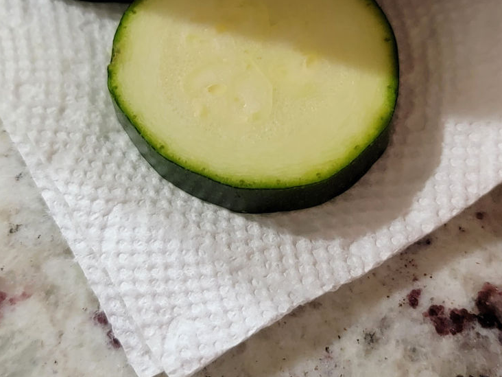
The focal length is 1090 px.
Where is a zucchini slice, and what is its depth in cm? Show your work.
Pixel: (257, 78)
Opposite edges: (112, 53), (396, 102)
Apparent size = √((396 − 112)² + (102 − 53)²) = 288 px
True size ≈ 4.7 cm
Depth = focal length × true size ÷ apparent size = 1090 × 4.7 ÷ 288 = 17.8 cm
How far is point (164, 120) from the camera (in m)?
0.17
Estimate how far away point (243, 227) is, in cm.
17.7
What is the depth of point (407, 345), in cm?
17.2
